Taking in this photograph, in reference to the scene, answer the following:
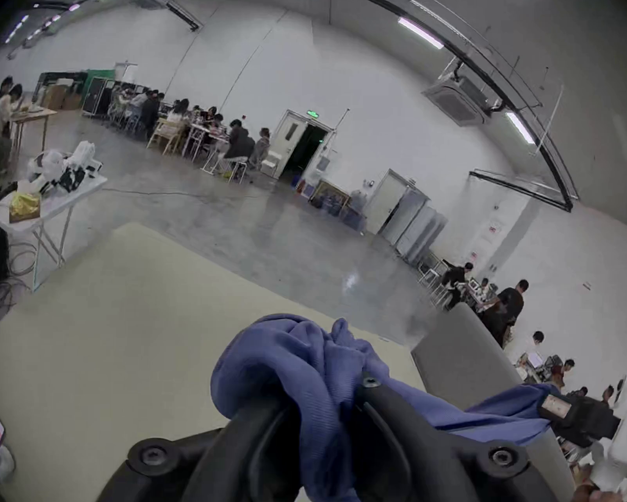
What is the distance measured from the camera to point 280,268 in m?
2.43

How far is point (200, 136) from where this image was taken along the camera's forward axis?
4.02 meters

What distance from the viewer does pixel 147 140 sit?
3.90 meters

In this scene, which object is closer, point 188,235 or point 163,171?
point 188,235

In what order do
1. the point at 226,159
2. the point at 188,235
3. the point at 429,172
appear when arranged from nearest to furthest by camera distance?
the point at 188,235, the point at 226,159, the point at 429,172

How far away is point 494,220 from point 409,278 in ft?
14.90

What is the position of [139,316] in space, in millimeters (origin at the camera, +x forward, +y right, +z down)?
(638, -647, 223)

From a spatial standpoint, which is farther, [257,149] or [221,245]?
[257,149]

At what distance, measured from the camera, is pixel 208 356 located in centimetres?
67.9

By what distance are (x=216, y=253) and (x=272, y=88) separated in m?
5.80

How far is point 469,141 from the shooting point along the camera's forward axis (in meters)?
5.51

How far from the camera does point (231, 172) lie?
425.2 cm

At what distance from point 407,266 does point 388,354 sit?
5259 millimetres

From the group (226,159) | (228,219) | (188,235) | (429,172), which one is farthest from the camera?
(429,172)

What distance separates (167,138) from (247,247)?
11.355 ft

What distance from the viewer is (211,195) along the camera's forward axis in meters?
3.16

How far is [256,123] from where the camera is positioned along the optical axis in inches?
227.62

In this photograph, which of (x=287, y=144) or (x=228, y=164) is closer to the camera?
(x=228, y=164)

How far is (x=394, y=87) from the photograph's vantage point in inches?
202.91

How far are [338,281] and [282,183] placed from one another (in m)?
4.52

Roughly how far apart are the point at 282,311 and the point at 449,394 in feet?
3.32

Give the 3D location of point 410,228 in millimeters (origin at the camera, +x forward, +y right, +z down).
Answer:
(6620, 3054, -745)

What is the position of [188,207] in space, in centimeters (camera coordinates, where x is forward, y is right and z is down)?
(247.9, -154.9, -56.1)
